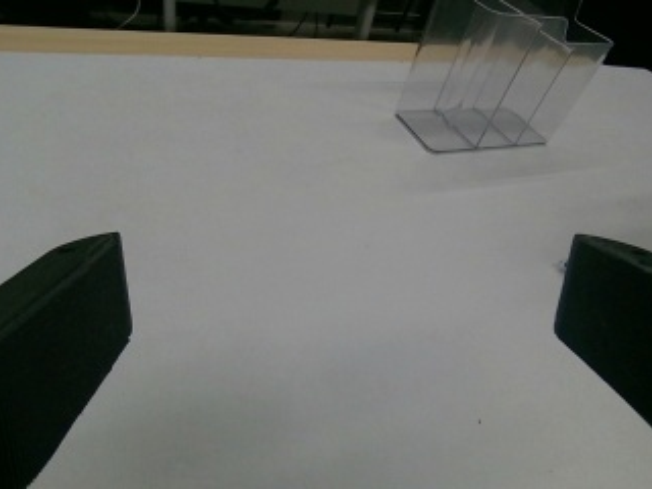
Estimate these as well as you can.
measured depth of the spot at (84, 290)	0.076 m
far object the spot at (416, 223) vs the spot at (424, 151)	the spot at (424, 151)
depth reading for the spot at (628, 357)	0.078 m
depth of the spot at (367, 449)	0.170 m
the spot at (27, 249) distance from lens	0.198 m
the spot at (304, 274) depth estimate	0.225 m
